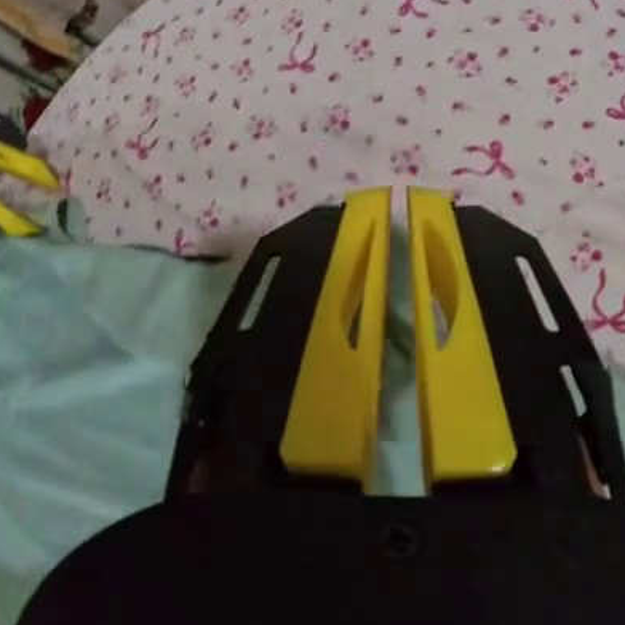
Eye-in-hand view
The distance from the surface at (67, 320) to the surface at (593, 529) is 0.388 m.
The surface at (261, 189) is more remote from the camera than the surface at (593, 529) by 0.247 m.
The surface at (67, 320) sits 0.355 m from the camera.
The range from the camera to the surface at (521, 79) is 0.232 m.
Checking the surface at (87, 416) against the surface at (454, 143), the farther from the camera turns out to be the surface at (87, 416).
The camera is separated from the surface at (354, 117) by 0.272 m.
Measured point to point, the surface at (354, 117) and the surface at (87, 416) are 0.307 m apart.
